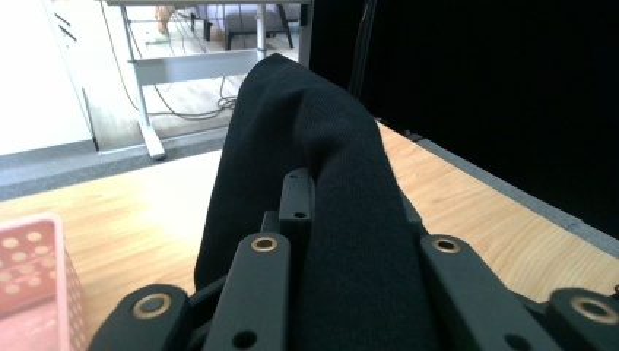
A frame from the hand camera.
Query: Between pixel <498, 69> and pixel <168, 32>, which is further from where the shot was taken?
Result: pixel <168, 32>
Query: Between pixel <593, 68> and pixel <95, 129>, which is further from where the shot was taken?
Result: pixel <95, 129>
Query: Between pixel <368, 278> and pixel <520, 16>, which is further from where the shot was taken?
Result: pixel <520, 16>
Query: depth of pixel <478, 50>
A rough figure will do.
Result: approximately 1157mm
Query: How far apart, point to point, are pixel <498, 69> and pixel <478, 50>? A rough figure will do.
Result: approximately 106mm
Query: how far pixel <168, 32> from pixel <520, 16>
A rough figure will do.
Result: approximately 3476mm
